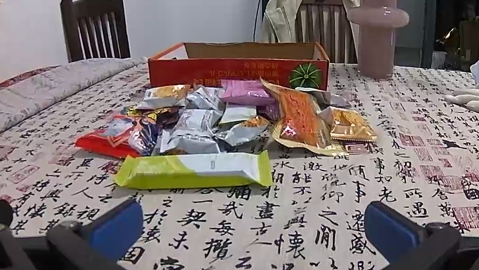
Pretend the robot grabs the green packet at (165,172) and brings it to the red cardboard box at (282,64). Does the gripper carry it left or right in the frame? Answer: Right.
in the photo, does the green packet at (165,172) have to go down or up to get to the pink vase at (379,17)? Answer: Up.
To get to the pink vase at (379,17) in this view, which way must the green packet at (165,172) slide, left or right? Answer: Right.
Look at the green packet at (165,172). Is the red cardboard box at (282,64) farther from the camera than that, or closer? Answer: Farther.
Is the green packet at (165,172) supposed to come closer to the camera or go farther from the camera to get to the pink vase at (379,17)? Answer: Farther.
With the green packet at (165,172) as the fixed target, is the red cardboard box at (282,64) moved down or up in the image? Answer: Down.
